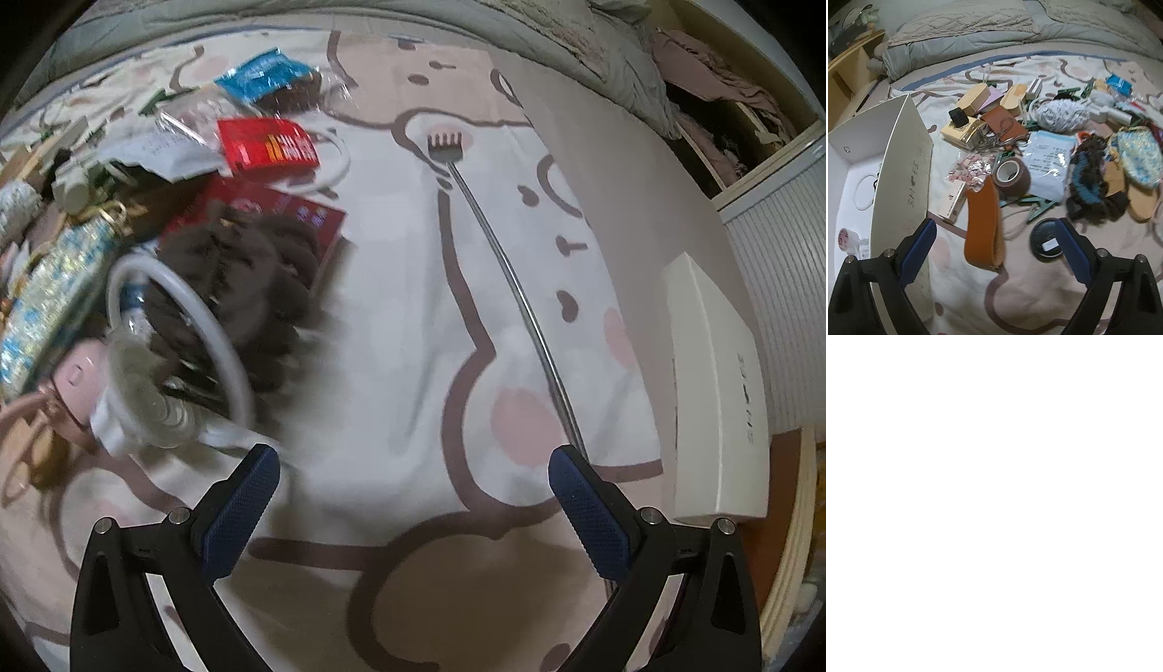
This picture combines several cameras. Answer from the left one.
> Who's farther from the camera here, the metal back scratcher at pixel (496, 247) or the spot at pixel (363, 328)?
The metal back scratcher at pixel (496, 247).
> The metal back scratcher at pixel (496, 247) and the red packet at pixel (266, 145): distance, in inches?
Approx. 6.4 inches.
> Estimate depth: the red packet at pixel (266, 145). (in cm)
Approx. 14.9 centimetres.
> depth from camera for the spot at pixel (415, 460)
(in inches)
Approx. 5.4 inches.
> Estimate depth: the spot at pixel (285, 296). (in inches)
Approx. 3.9 inches.
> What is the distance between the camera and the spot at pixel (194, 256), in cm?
Approx. 8.0 centimetres.
